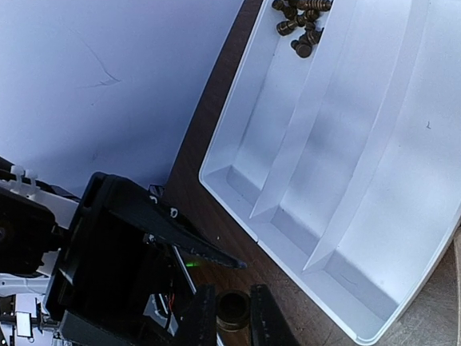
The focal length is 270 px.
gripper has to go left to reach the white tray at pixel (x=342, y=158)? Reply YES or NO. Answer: NO
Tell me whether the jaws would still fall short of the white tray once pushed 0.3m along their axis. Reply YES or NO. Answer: NO
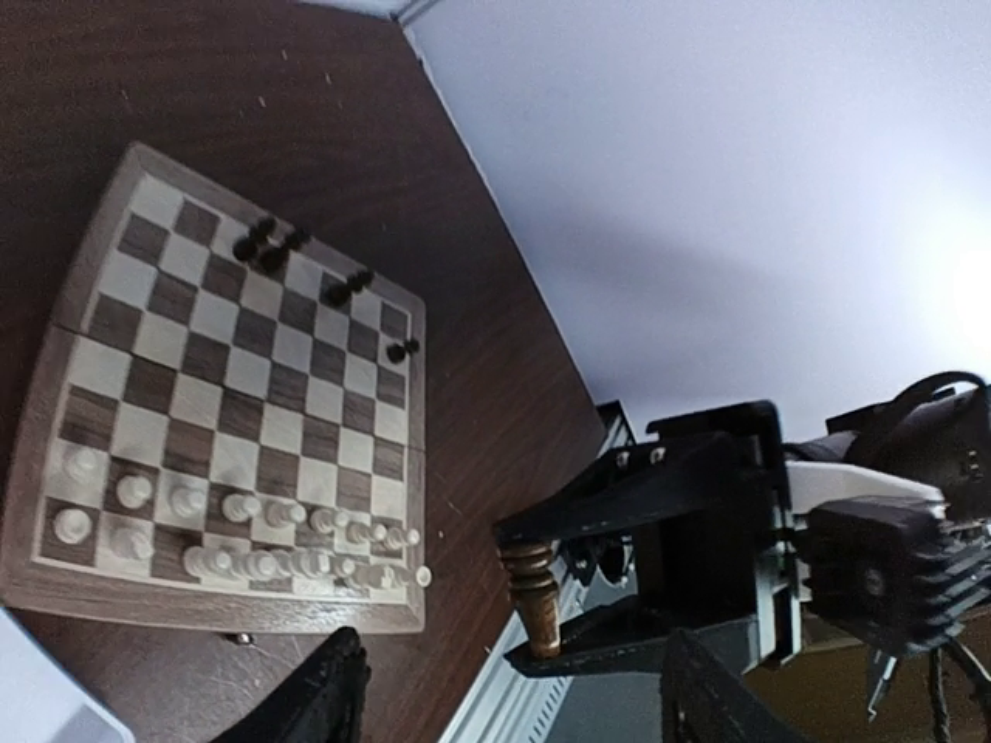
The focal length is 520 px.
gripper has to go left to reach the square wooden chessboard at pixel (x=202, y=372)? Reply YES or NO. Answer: YES
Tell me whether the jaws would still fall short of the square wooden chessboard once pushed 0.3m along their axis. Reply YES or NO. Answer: NO
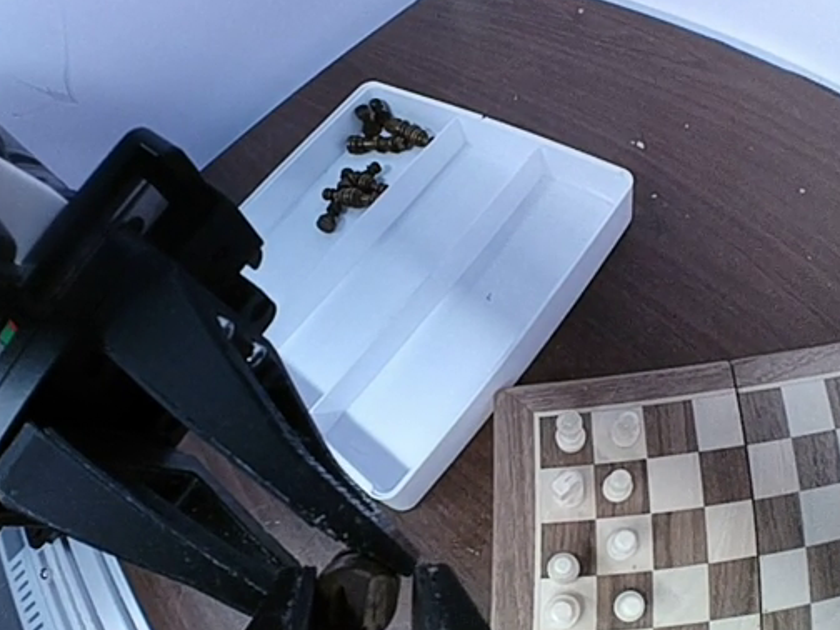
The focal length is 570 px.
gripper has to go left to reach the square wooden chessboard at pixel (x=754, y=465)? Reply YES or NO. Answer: NO
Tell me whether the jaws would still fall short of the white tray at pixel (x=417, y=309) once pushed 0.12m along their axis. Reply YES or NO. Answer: YES
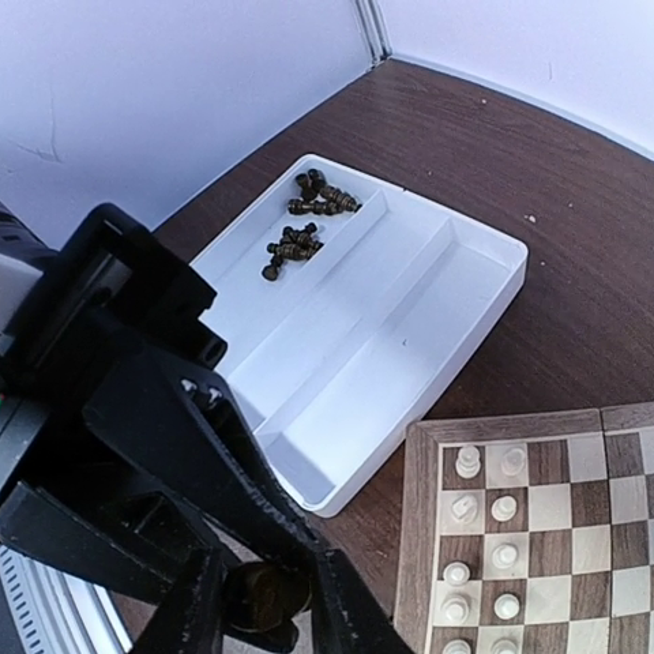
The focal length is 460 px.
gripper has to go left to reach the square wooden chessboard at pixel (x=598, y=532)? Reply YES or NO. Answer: NO
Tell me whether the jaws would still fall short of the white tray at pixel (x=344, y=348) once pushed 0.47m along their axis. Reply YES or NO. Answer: NO
